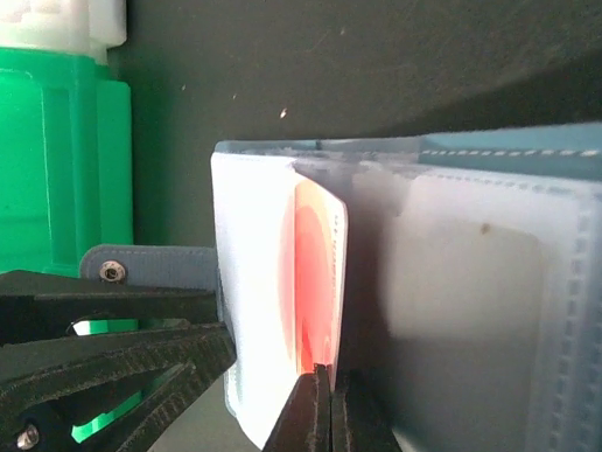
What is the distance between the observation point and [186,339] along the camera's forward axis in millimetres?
148

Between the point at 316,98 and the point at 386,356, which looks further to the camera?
the point at 316,98

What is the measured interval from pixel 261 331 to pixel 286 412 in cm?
7.2

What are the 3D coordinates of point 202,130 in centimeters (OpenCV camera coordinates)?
(-3.9, -3.8, 18.4)

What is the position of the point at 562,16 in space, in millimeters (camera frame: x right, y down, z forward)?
(41, -32, 70)

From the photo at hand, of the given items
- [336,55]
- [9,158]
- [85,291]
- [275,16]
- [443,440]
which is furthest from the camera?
[9,158]

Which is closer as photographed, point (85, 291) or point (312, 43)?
point (312, 43)

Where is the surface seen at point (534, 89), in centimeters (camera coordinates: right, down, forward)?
(3.9, -2.3, 7.4)

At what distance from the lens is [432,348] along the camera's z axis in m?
0.09

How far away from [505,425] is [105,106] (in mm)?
230

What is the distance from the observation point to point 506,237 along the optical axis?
73mm

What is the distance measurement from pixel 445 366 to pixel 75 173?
20.5 cm

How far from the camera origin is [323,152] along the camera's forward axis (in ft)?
0.39

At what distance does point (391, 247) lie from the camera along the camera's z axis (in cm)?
9.6

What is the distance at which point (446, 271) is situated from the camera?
84 millimetres

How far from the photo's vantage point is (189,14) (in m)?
0.18

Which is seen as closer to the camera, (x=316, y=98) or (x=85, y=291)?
(x=316, y=98)

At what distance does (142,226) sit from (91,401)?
11.1 cm

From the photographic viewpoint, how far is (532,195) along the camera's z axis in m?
0.07

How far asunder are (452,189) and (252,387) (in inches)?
4.10

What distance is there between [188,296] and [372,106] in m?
0.10

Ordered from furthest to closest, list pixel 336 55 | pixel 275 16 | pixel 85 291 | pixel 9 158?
pixel 9 158 → pixel 85 291 → pixel 275 16 → pixel 336 55

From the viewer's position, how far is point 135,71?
0.812 ft
